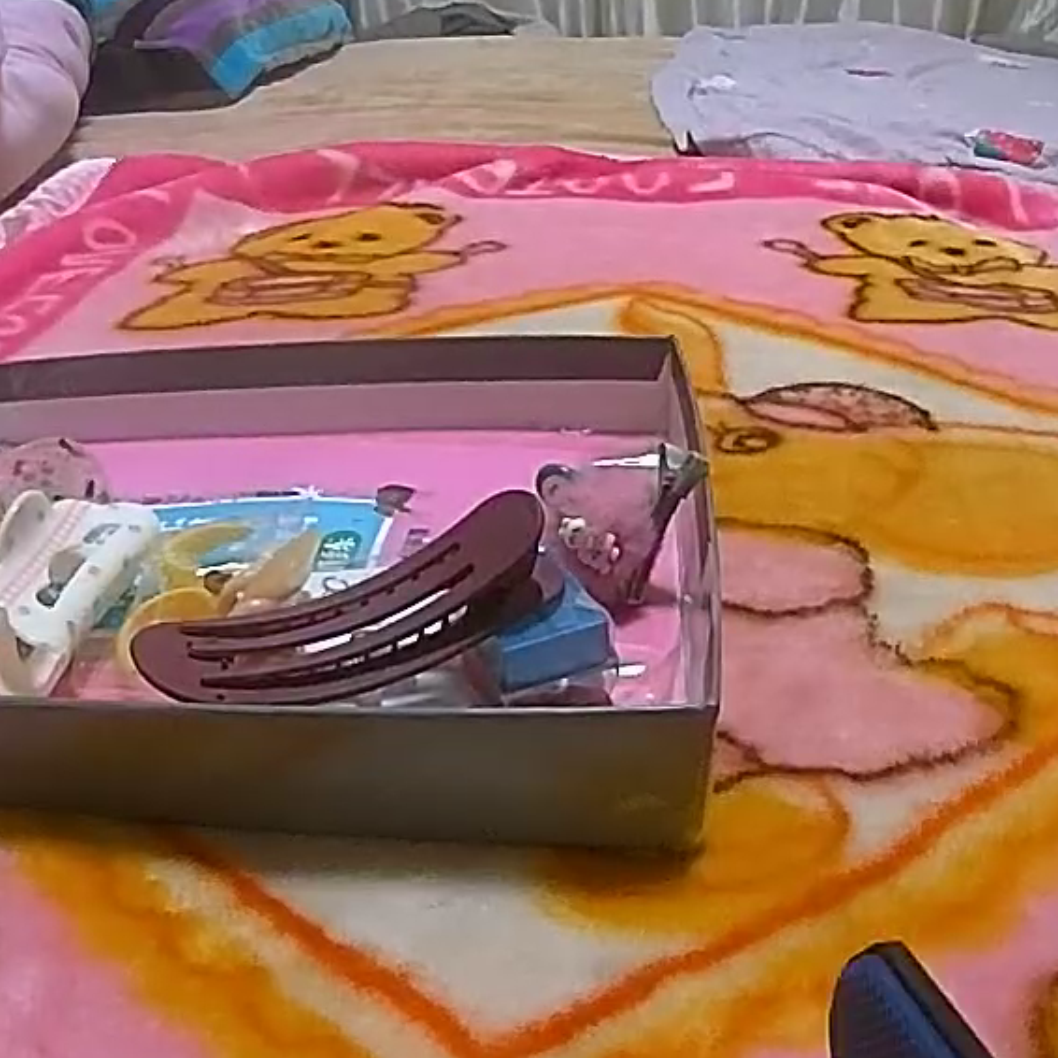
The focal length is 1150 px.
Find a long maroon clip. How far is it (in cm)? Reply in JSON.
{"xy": [343, 625], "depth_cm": 28.2}
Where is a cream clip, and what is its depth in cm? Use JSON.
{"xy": [53, 578], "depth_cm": 32.1}
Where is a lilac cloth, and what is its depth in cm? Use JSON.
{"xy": [978, 129], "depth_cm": 85.1}
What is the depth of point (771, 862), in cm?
24.4
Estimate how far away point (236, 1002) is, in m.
0.223
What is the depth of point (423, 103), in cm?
113.8
